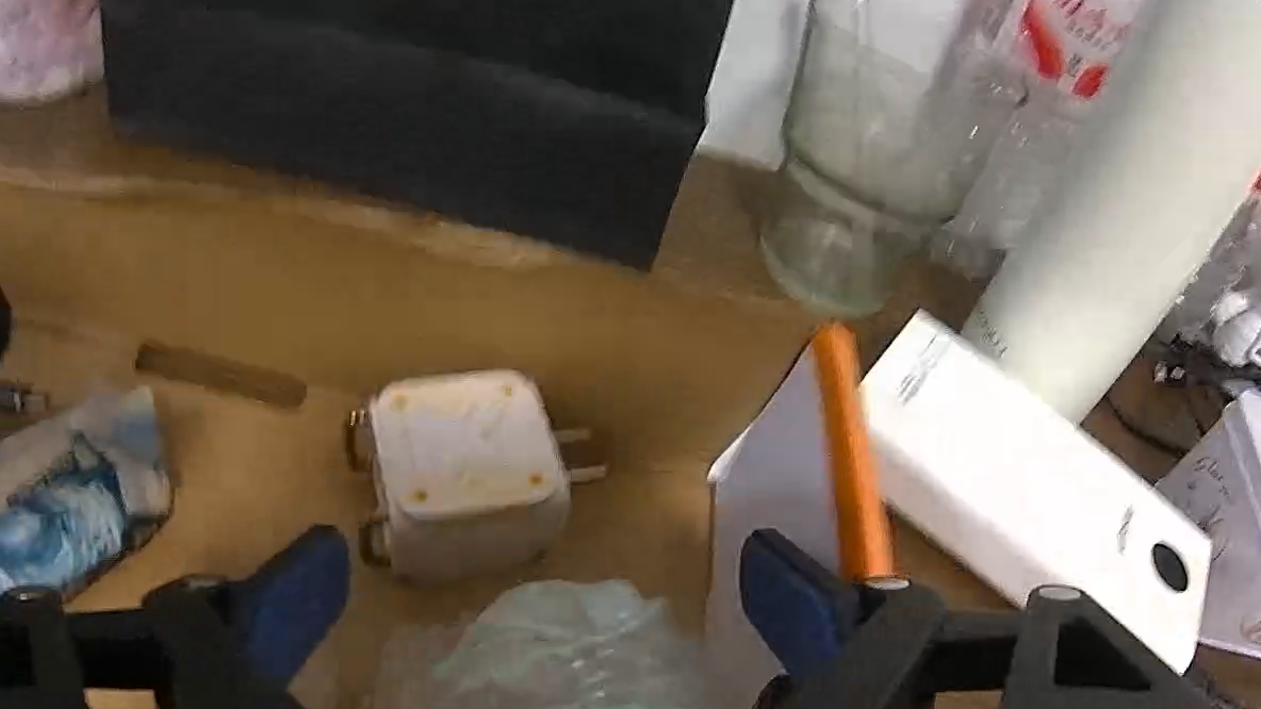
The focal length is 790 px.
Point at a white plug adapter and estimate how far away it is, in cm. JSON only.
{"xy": [467, 470], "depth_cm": 18.4}
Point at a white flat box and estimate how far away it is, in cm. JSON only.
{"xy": [1036, 501], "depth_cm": 21.2}
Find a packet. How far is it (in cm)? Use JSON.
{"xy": [46, 501], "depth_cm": 17.2}
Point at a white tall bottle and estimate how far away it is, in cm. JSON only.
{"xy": [1153, 182], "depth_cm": 19.0}
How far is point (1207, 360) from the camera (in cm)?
31.0
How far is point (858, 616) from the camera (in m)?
0.092
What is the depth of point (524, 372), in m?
0.204
